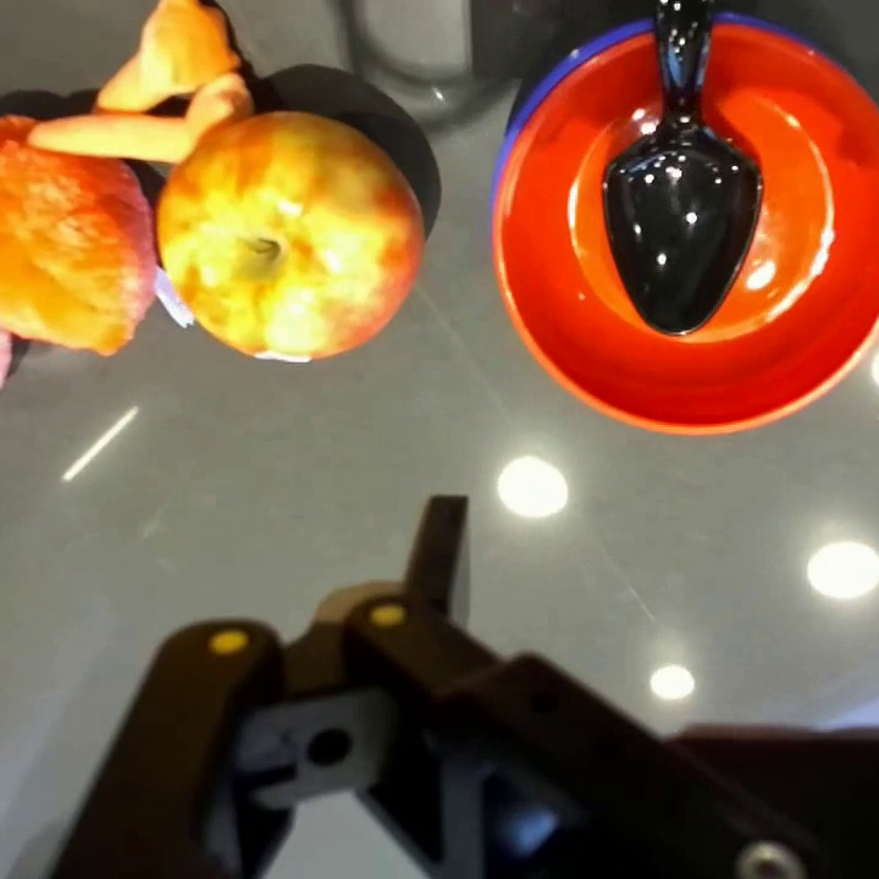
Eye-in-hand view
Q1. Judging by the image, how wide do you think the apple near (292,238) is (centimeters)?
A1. approx. 8 cm

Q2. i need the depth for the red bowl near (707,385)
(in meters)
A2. approx. 0.34 m

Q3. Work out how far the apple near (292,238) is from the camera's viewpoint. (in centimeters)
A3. approx. 29 cm

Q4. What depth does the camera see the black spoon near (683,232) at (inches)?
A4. approx. 12 in

